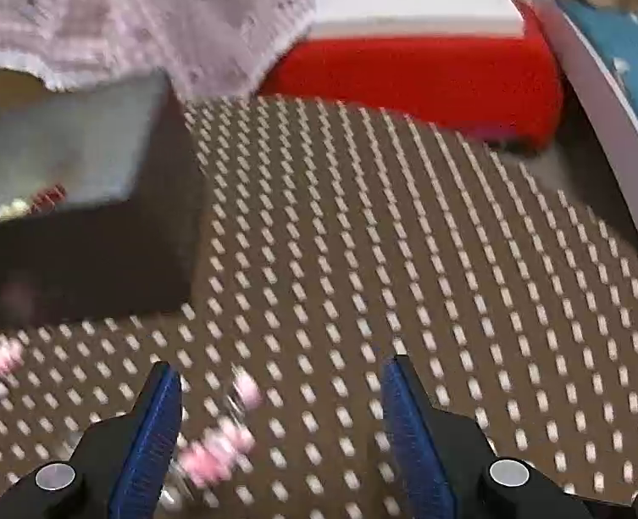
Input: Need to know the nearer one: pixel (87, 404) or pixel (573, 63).
Output: Pixel (87, 404)
Input: Estimate how far from the lens pixel (260, 61) is.
Output: About 1.069m
Input: Pixel (586, 313) vs pixel (362, 491): is the first one nearer the camera?
Output: No
Input: Give me the range from the camera to pixel (50, 437).
Output: About 0.182m
Input: From the camera, how far is pixel (311, 510)?
Output: About 0.158m
Input: Please determine how far apart pixel (50, 437) and pixel (586, 313) are.
Output: About 0.223m
